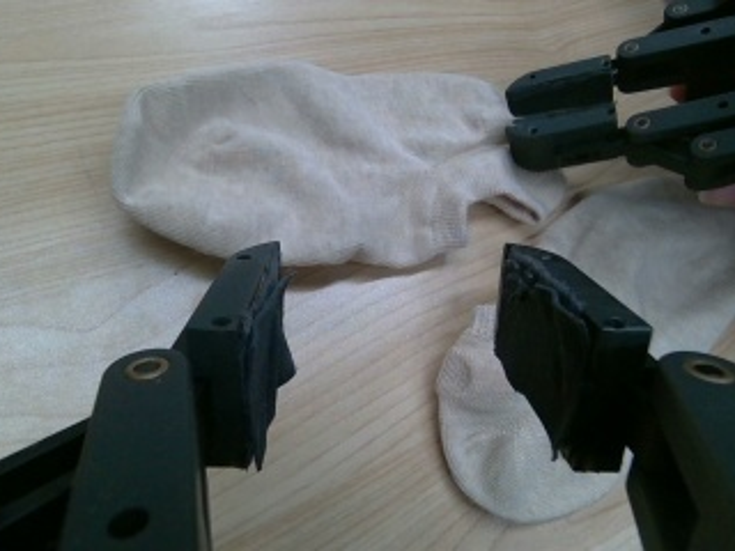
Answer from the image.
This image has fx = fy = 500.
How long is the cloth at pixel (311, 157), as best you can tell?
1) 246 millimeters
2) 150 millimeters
2
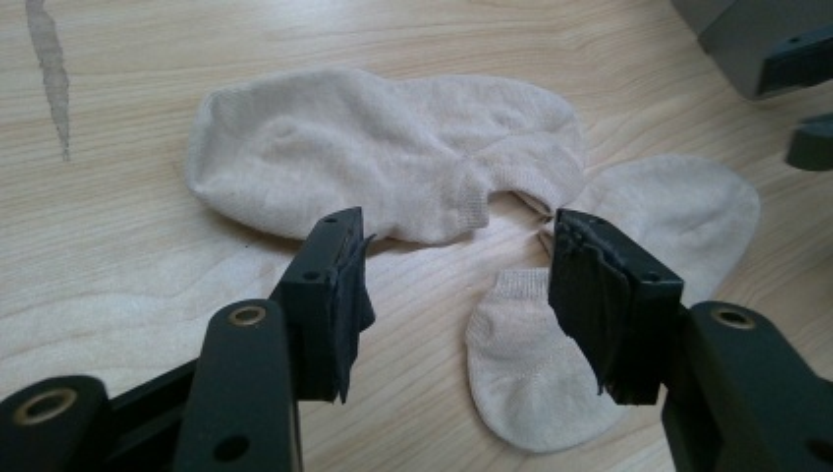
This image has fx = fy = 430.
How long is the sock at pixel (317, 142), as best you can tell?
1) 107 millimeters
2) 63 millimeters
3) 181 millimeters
3
